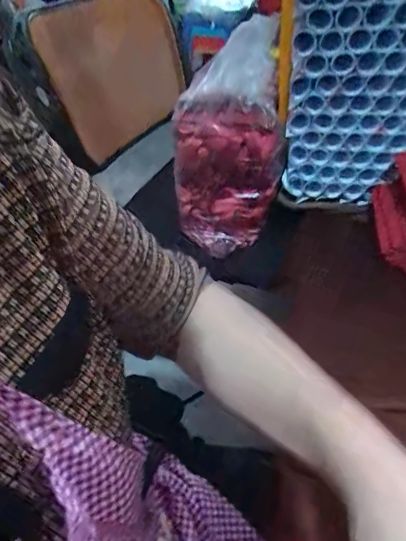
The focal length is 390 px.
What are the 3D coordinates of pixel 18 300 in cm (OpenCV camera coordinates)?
(-9.8, 1.6, 21.0)

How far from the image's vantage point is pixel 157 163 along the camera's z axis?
0.95 meters

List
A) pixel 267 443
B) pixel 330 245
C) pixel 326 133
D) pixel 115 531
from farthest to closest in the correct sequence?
pixel 330 245 → pixel 326 133 → pixel 267 443 → pixel 115 531

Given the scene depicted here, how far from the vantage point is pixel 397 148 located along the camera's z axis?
54.4 centimetres

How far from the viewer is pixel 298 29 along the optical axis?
53.8 centimetres

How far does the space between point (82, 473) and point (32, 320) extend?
0.09m

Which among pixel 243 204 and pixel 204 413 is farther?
pixel 243 204

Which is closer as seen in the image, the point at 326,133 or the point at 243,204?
the point at 326,133

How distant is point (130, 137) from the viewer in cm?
96.8

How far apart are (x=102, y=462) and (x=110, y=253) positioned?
0.423ft

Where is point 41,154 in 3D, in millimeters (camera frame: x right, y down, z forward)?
(-91, -65, 223)

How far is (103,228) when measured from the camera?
26.3 cm

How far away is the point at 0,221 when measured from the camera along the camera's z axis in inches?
7.89

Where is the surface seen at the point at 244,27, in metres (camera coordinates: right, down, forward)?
(0.063, -0.368, 0.599)

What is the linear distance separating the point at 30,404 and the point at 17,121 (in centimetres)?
15.0

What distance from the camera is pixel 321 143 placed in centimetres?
57.1

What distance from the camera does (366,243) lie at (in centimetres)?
57.5

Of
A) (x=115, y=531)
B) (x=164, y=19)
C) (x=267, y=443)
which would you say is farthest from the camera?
(x=164, y=19)

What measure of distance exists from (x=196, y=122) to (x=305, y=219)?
0.714ft

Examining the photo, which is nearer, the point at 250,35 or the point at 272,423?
the point at 272,423

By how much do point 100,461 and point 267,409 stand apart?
11.2cm

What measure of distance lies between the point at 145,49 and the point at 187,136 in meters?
0.50

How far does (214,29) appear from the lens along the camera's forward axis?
1683 mm
